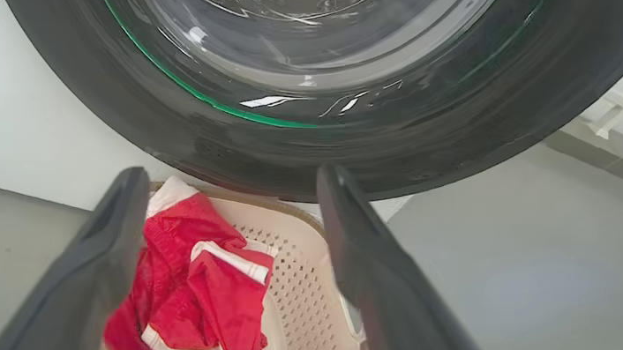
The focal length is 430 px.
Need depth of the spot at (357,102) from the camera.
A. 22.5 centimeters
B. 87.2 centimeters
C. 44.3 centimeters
C.
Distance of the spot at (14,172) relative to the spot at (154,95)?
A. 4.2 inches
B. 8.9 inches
B.
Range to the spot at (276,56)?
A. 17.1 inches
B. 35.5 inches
A.
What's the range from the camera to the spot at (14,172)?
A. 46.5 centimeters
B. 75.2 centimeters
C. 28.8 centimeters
A.
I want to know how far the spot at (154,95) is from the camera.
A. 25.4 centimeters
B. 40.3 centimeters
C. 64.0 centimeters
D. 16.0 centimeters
B.
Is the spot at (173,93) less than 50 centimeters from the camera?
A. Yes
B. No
A.
